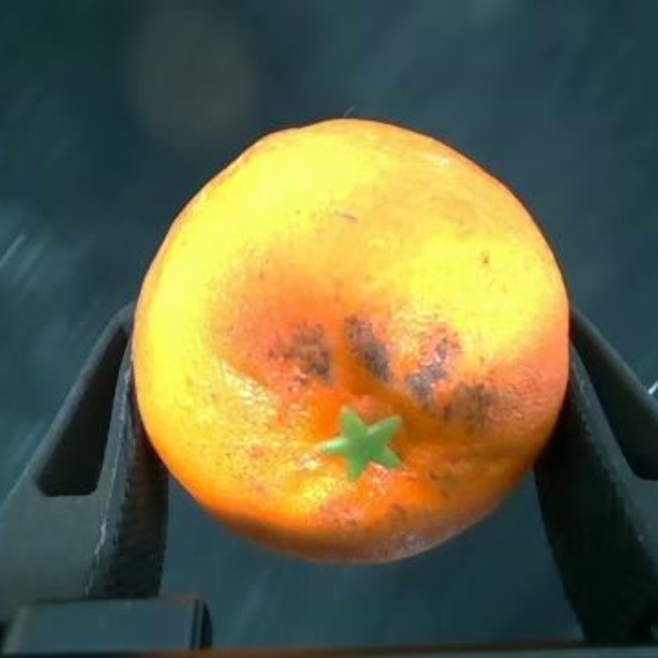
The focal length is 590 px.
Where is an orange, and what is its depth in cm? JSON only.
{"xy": [350, 329], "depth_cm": 7.5}
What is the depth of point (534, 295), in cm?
8.2
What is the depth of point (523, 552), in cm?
23.4
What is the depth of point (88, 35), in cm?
18.4
